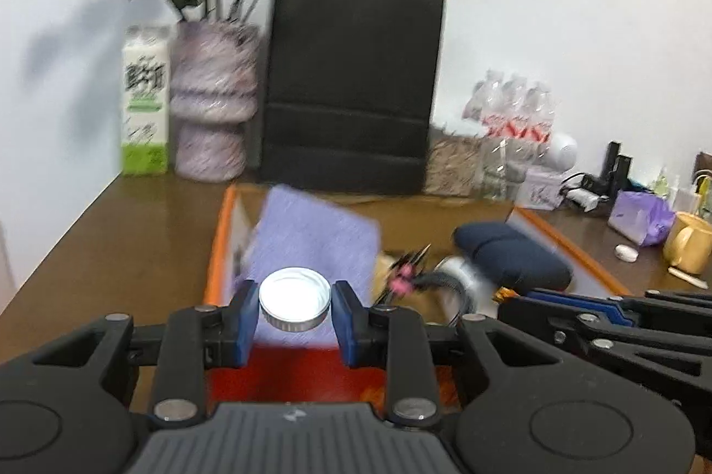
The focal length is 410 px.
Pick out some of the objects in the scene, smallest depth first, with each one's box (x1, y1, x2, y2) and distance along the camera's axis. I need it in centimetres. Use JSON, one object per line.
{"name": "orange cardboard box", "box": [205, 184, 512, 408], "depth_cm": 19.5}
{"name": "purple cloth", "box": [242, 186, 380, 348], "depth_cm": 30.3}
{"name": "marbled flower vase", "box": [170, 21, 259, 182], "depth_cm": 55.6}
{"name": "green white milk carton", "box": [121, 26, 171, 175], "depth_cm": 60.0}
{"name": "clear plastic water bottle", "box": [479, 70, 506, 137], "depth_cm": 68.3}

